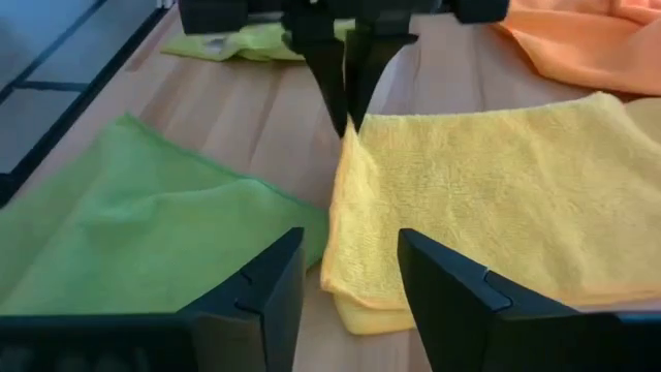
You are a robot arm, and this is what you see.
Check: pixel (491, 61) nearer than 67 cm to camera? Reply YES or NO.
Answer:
YES
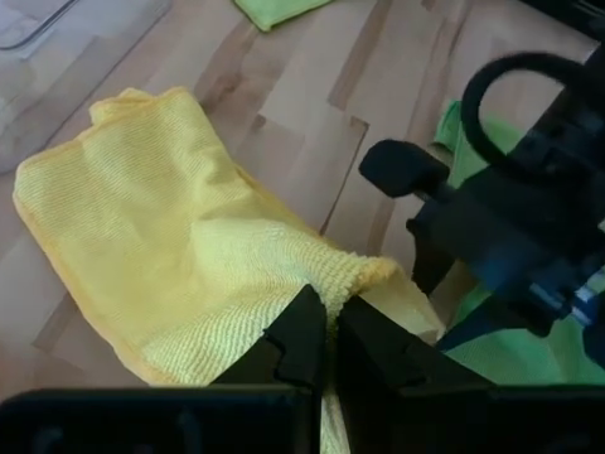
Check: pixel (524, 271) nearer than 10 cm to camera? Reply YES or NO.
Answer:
NO
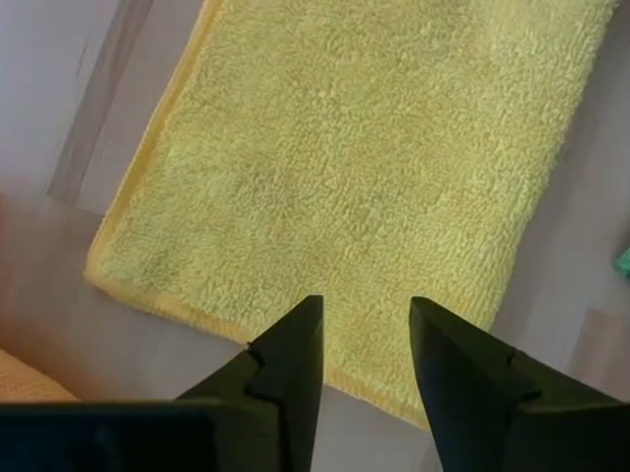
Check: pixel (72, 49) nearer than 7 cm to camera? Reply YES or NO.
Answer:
NO
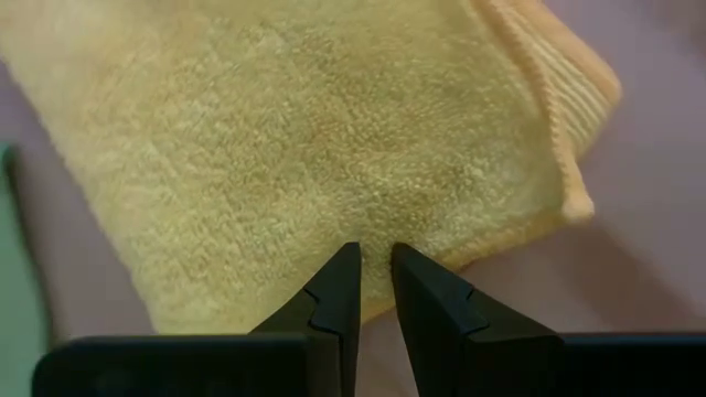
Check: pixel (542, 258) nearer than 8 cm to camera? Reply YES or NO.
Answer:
NO
